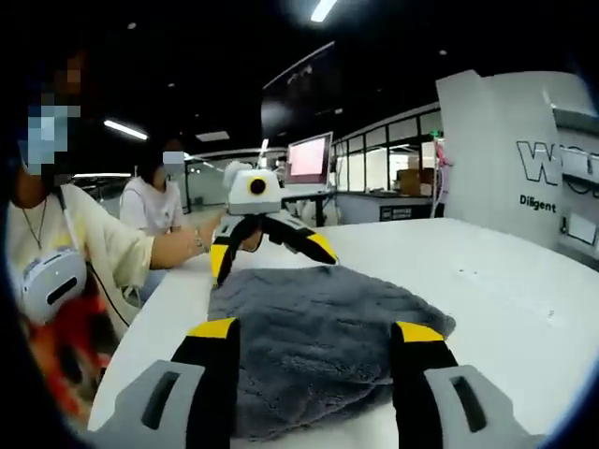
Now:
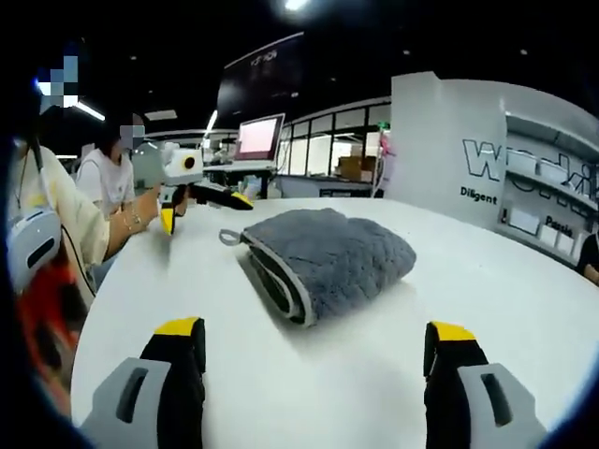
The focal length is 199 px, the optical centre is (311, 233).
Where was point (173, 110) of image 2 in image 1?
[224, 131]
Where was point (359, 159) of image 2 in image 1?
[417, 171]
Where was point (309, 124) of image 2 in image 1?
[363, 138]
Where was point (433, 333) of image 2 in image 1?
on the gripper
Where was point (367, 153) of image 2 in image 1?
[424, 165]
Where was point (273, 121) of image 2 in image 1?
[322, 140]
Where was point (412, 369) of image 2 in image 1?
out of view
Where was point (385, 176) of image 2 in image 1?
[444, 188]
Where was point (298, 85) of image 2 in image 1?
[339, 100]
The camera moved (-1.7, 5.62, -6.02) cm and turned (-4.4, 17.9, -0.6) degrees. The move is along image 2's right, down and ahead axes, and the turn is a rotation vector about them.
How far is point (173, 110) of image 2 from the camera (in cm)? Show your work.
In image 1: (224, 131)
Lens distortion: too large to triangulate
Depth ~ 294.8 cm
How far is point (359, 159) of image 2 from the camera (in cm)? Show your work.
In image 1: (417, 171)
Lens distortion: too large to triangulate
Depth ~ 307.6 cm
